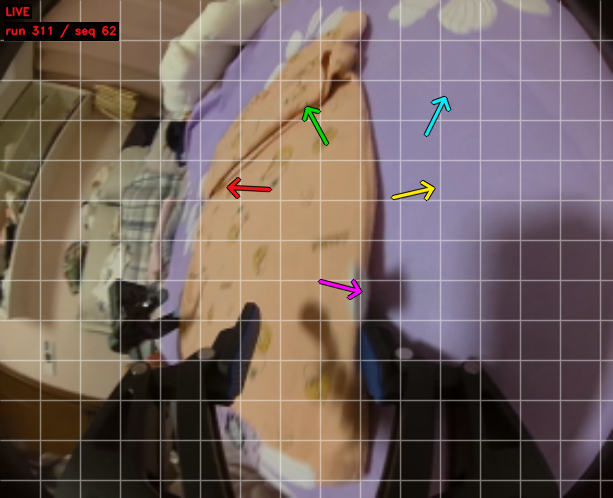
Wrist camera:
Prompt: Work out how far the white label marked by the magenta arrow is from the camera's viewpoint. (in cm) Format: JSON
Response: {"answer_cm": 9.8}

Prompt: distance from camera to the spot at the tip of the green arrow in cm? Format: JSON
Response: {"answer_cm": 19.9}

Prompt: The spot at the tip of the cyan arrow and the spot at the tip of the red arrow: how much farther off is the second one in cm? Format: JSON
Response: {"answer_cm": 22.1}

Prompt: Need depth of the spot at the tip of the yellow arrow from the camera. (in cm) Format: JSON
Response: {"answer_cm": 9.7}

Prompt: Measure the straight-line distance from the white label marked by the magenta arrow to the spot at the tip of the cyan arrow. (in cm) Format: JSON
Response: {"answer_cm": 11.7}

